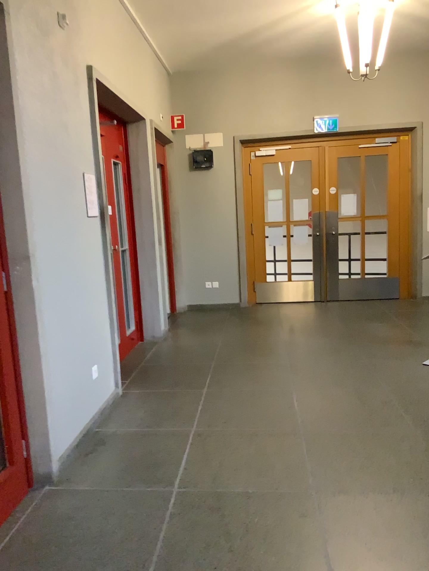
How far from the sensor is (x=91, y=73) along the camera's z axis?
3.49m

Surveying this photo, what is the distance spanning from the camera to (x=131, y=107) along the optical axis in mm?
4562

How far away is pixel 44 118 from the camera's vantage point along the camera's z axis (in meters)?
2.63

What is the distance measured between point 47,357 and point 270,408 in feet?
5.28

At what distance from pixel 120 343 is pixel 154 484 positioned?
2251 millimetres

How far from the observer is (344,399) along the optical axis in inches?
135

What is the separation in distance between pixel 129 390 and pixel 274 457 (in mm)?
1506

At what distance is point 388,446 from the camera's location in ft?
9.05

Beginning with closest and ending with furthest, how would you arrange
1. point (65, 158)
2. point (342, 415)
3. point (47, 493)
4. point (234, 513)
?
point (234, 513), point (47, 493), point (65, 158), point (342, 415)

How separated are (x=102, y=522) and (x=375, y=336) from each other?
3.54 m

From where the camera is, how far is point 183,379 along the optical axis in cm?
399

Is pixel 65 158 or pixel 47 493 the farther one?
pixel 65 158

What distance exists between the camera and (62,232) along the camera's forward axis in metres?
2.83

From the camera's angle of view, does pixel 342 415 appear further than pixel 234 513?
Yes

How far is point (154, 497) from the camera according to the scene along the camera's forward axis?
2346mm

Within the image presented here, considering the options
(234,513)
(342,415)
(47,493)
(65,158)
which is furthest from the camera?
(342,415)

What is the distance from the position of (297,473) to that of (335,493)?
0.81 feet

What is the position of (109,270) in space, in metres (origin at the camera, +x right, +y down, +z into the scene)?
(-0.85, -0.08, 3.87)

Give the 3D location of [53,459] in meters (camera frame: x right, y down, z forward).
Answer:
(-0.86, 0.98, 2.57)

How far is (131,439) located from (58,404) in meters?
0.57

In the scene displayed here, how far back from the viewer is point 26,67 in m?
2.44

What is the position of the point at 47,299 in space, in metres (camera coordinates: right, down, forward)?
(-0.90, 0.11, 2.56)
